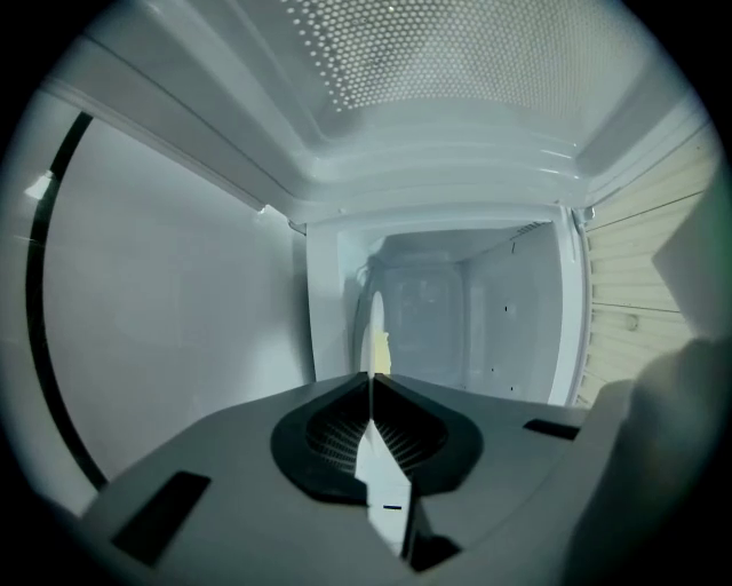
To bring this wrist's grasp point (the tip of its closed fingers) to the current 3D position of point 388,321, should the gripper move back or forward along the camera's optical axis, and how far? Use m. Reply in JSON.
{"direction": "forward", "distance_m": 0.250}

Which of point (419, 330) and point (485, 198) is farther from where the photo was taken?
point (419, 330)

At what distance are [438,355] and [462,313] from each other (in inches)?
4.11

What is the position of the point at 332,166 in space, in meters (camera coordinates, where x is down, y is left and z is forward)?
(-0.059, 0.016, 0.071)

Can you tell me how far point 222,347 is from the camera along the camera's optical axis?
7.2 centimetres

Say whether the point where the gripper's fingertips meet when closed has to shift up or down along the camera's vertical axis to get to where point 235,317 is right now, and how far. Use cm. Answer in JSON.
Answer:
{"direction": "up", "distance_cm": 3.9}

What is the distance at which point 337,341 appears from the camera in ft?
0.402

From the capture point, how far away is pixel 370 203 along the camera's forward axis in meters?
0.097

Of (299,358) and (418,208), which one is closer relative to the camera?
(418,208)

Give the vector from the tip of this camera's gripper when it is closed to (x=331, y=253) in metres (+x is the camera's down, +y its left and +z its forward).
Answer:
(-0.081, 0.034, 0.013)

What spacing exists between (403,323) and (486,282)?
0.180 m

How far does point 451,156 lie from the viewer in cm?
6.3

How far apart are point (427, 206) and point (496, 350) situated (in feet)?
0.825

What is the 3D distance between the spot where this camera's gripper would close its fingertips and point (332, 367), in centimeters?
3.6

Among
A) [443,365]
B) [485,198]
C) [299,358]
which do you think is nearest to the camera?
[485,198]

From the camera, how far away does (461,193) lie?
0.084 metres

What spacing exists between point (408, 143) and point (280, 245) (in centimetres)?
10.7

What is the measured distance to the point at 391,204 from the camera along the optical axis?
97mm

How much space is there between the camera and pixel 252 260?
0.316ft

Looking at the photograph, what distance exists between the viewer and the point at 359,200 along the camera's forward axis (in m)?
0.095

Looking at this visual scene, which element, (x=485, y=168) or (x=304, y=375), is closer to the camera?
(x=485, y=168)

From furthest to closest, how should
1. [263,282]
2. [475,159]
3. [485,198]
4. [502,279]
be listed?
[502,279] → [263,282] → [485,198] → [475,159]

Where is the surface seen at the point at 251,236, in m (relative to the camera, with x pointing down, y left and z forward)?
(-0.035, 0.073, 0.094)

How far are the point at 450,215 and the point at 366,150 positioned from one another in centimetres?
7.1

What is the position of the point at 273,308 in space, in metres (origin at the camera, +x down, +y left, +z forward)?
(0.012, 0.065, 0.113)

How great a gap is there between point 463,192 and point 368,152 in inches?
2.27

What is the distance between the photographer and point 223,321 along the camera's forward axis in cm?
7.5
